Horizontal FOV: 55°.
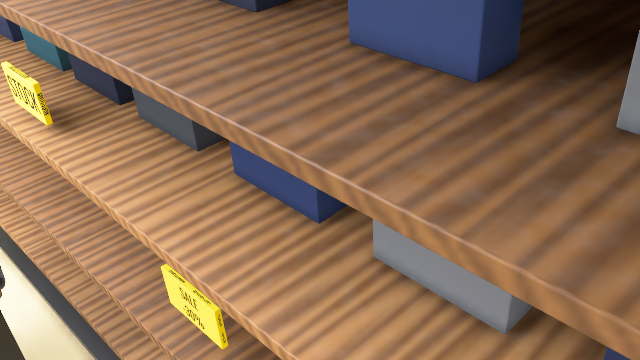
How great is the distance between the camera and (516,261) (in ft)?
2.075

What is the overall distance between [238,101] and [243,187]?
649 mm

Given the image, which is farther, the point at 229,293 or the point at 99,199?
the point at 99,199

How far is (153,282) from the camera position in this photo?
2.009 metres

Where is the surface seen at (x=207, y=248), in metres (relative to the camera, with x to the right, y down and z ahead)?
(-0.258, 0.157, 1.407)

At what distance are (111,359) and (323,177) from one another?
227.2 cm

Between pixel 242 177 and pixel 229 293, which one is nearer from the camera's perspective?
pixel 229 293

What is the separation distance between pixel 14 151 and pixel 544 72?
98.36 inches

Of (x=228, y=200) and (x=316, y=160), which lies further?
(x=228, y=200)

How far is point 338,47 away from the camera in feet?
3.698

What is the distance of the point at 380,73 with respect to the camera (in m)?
1.025

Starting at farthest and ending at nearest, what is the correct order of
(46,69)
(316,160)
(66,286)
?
(66,286), (46,69), (316,160)

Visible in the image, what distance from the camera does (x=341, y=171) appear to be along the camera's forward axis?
790 mm

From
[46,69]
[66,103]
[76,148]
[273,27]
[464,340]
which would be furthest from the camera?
[46,69]

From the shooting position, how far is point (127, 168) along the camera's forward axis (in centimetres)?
171.2

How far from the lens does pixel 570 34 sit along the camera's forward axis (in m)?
1.111

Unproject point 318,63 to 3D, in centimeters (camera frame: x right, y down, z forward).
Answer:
(-0.3, -20.4, 107.4)

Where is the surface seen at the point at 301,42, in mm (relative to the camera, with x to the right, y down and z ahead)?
(-35, -260, 1158)

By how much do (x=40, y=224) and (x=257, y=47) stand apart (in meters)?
1.554

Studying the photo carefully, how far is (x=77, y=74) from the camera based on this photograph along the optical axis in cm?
220.0

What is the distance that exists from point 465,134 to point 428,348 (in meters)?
0.472

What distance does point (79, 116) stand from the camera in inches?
78.43

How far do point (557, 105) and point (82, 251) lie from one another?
177.1 centimetres
